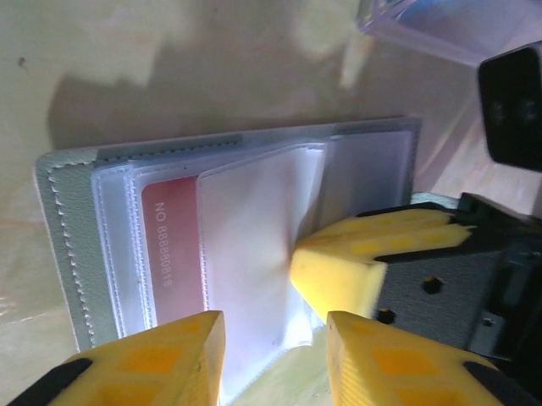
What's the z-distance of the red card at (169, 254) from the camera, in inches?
Roughly 3.9 inches
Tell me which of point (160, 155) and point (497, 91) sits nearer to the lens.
Point (160, 155)
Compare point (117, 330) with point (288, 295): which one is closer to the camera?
Point (117, 330)
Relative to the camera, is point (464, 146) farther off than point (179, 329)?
Yes
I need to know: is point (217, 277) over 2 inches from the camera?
Yes
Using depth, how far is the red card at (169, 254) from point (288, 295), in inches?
Roughly 2.3 inches
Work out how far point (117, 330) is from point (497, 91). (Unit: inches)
Roughly 6.4 inches
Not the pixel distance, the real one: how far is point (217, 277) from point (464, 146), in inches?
Roughly 7.1 inches
